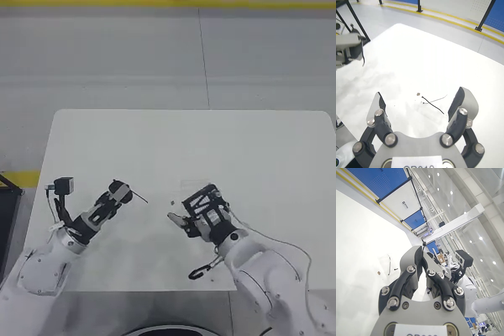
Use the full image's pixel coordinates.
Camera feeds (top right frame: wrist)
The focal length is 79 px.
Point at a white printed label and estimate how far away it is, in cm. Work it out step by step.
Pixel: (417, 161)
Endpoints: (391, 161), (442, 161)
Size in pixels = 442 - 391 = 51 px
Actual size ≈ 3.2 cm
Depth = focal length * actual size / size in pixels = 79 * 3.2 / 51 = 5.0 cm
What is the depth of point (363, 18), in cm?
143.5
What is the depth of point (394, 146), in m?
0.055
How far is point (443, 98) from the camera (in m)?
0.290
